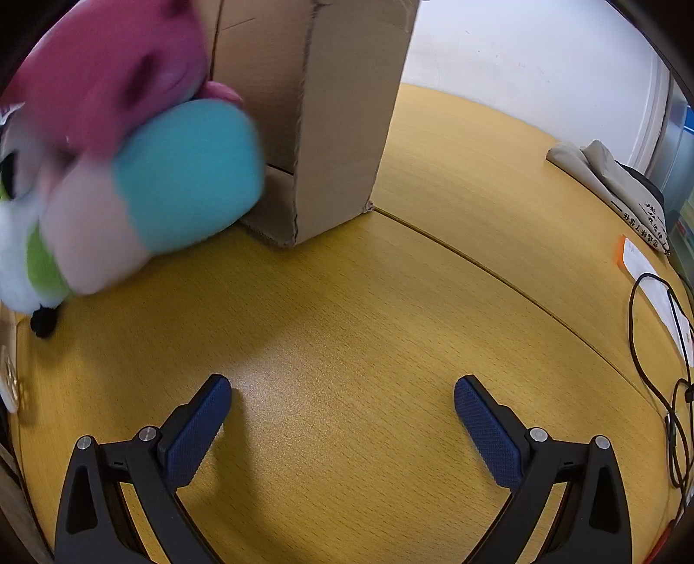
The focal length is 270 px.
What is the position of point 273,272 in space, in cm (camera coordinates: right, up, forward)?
(-4.2, 1.6, 15.8)

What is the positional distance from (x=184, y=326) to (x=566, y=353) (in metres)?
0.231

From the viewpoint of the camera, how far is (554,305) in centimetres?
14.1

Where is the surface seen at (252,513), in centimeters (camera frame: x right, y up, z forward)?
(-3.8, -9.0, 8.0)

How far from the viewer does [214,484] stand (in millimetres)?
86

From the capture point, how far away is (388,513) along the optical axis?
0.267ft

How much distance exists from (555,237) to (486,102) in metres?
0.743

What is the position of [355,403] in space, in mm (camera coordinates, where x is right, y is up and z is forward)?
(5, -46, 112)

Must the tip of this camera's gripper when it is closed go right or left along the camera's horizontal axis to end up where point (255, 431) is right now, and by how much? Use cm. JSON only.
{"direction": "left", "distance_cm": 4.0}

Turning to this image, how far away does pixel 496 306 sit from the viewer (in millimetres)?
141

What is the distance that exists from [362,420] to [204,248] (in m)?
0.156

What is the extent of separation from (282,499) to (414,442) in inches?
2.42

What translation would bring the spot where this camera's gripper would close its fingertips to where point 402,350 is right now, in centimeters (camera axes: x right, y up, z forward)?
(2.7, 1.1, -0.2)

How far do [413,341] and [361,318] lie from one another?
0.095 ft

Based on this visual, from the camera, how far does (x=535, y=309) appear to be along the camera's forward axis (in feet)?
0.458

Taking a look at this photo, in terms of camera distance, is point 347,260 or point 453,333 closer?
point 453,333

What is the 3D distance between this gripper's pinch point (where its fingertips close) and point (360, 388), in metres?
0.016

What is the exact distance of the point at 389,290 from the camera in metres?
0.149

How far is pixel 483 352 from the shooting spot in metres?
0.124

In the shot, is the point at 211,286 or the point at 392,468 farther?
the point at 211,286

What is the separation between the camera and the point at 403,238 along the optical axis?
17.6 centimetres

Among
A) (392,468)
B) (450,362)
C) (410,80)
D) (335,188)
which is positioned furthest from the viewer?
(410,80)

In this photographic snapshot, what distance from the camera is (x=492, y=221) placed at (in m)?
0.192

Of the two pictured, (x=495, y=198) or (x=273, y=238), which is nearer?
(x=273, y=238)

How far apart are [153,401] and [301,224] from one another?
0.430ft

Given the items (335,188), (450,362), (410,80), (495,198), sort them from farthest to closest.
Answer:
(410,80)
(495,198)
(335,188)
(450,362)

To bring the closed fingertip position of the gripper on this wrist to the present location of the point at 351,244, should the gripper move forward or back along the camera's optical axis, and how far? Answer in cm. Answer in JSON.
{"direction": "forward", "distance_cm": 4.2}
